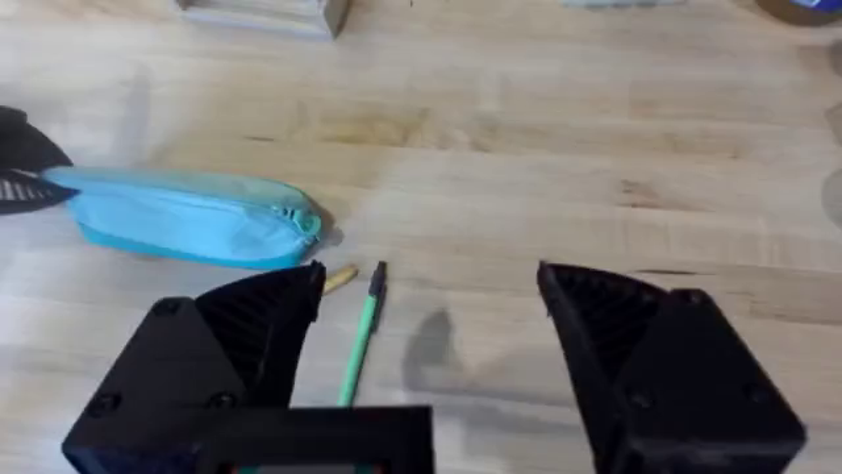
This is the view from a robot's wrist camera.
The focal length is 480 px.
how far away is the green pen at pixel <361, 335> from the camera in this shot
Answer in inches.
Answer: 16.6 in
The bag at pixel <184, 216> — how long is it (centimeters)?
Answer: 22.7 cm
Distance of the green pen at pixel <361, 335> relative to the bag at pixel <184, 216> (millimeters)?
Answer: 176 mm
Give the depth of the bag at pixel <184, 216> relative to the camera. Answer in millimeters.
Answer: 391 mm
